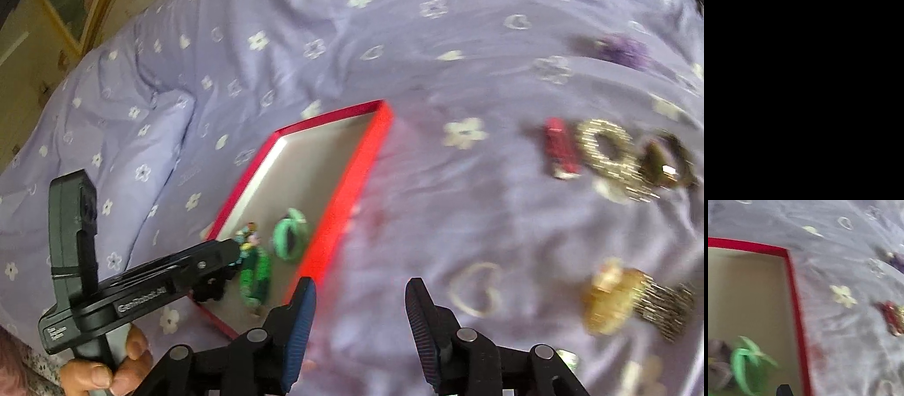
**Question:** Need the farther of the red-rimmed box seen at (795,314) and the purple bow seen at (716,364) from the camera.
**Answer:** The red-rimmed box

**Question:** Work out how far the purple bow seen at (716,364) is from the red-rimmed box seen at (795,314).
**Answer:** 99 mm

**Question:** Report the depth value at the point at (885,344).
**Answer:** 297 mm

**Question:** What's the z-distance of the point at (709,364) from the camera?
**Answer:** 163 mm

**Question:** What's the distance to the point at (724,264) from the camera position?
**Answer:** 272 mm

